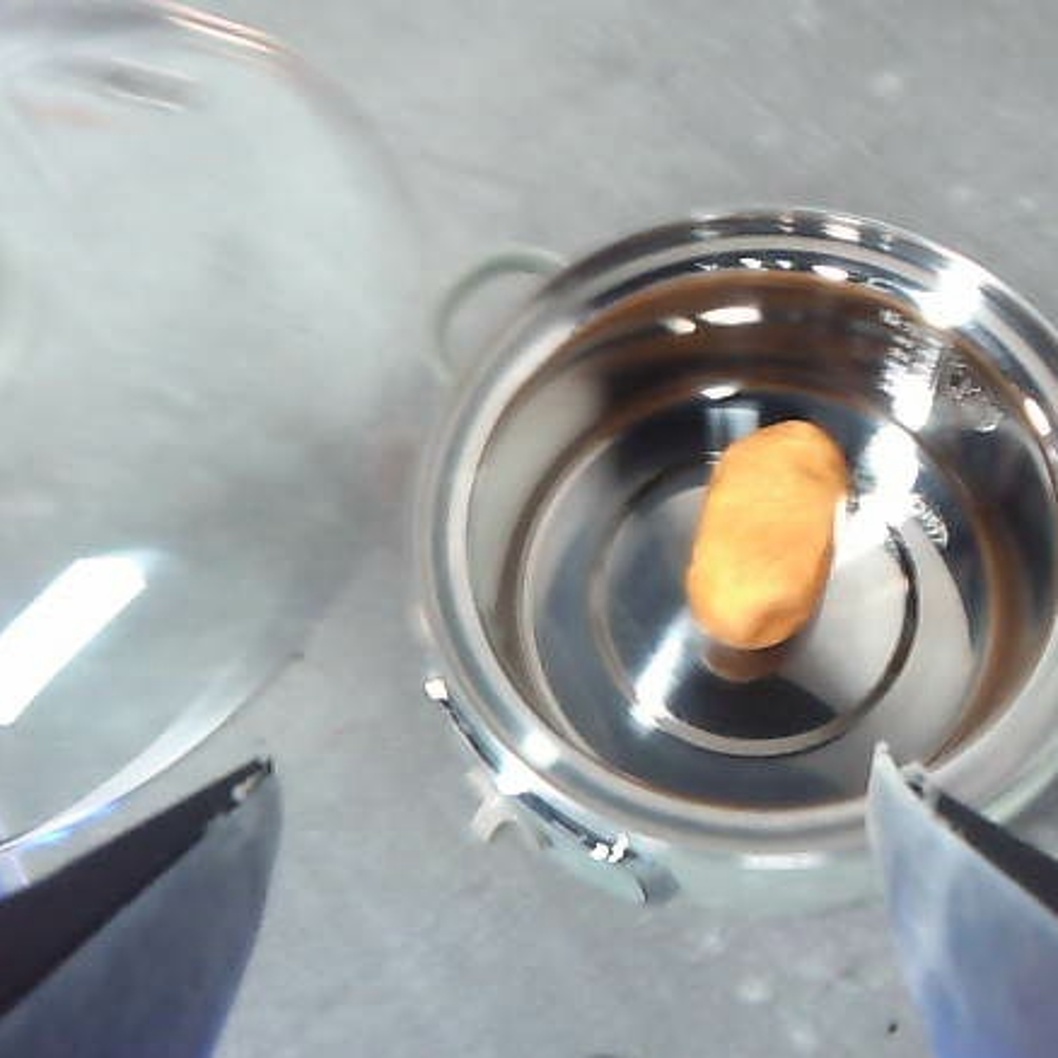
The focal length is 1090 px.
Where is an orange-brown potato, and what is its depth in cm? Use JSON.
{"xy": [766, 535], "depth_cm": 38.9}
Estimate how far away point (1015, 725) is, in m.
0.331
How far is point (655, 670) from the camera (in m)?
0.451
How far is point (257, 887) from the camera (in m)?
0.121
